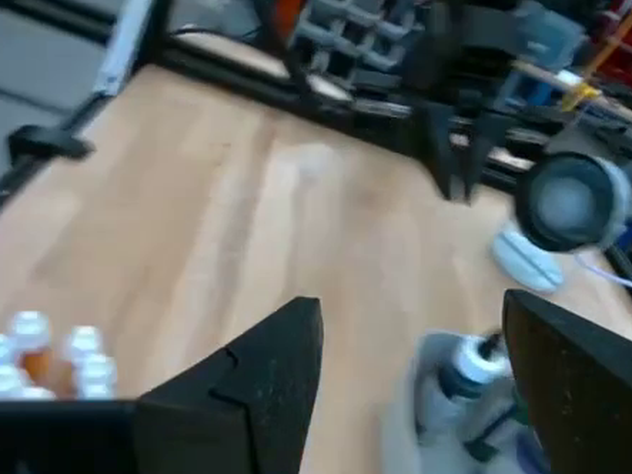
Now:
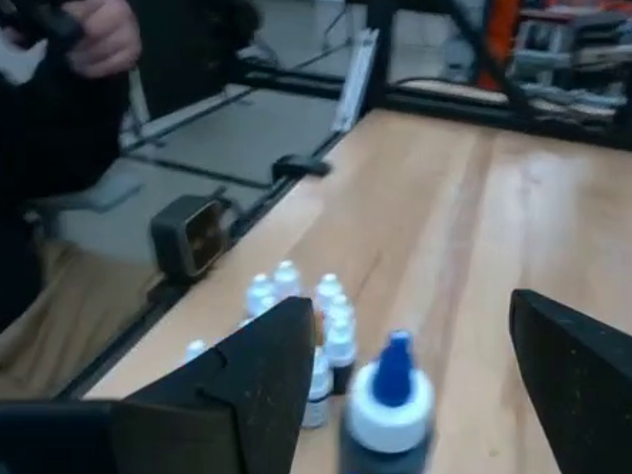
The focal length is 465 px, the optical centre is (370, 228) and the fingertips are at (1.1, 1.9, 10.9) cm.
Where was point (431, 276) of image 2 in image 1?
[201, 295]
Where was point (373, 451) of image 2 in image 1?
out of view
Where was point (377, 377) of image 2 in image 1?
out of view
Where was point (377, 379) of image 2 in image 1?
out of view
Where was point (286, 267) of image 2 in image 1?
[29, 318]
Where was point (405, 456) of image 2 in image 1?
out of view
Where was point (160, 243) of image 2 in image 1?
out of view
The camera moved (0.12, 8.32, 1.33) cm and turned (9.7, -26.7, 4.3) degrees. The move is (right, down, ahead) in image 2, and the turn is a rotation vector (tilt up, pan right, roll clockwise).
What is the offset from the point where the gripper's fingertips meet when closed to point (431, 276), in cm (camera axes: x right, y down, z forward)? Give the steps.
In image 1: (201, 295)
Lens distortion: small
With the camera's turn undone = (201, 295) rotated by (-9.7, 26.7, -4.3) degrees = (431, 378)
Disparity in y = 378 - 276 = 102 px
Pixels from centre = 378 - 228 = 150 px
Depth = (focal length * move down - pixels from centre * move ahead) / disparity = (465 * 8.32 - 150 * 1.33) / 102 = (3868.8 - 199.5) / 102 = 3669.3 / 102 = 36.0 cm
Right of the camera = (x - centre x) * depth / focal length = (431 - 370) * 36.0 / 465 = 4.7 cm
Down from the camera = (y - centre y) * depth / focal length = (276 - 228) * 36.0 / 465 = 3.7 cm
From the fingertips = (right, down, depth) - fingertips = (4.7, 3.7, 36.0) - (1.1, 1.9, 10.9) = (3.6, 1.8, 25.1) cm
Between the fingers? no
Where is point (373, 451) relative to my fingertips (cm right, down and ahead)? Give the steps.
In image 1: out of view, so can't triangulate
Estimated depth: about 15.2 cm
Right of the camera = (x - centre x) * depth / focal length = (373 - 370) * 15.2 / 465 = 0.1 cm
Down from the camera = (y - centre y) * depth / focal length = (451 - 228) * 15.2 / 465 = 7.3 cm
From the fingertips = (right, down, depth) - fingertips = (0.1, 7.3, 15.2) - (1.1, 1.9, 10.9) = (-1.0, 5.4, 4.3) cm
Between the fingers? no
